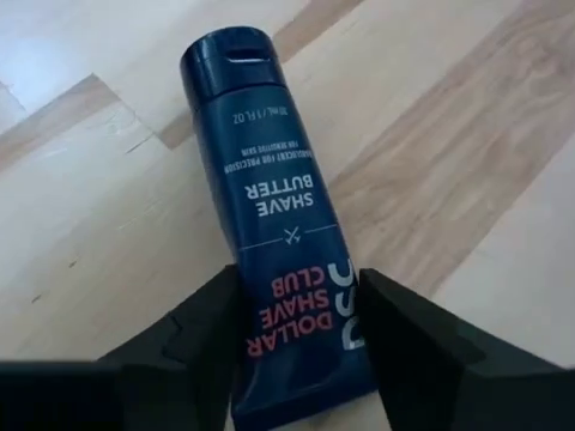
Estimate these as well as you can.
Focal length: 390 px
Query: At what distance from the camera does the dark navy flat tube at x=270, y=204 appear in metres?
Result: Looks like 0.095m.
Query: If you stretched a string from the dark navy flat tube at x=270, y=204 straight to pixel x=401, y=85, how long would it be in metres?
Result: roughly 0.077m
Query: In terms of distance from the camera, does pixel x=107, y=335 exceed pixel x=401, y=85?
Result: No.
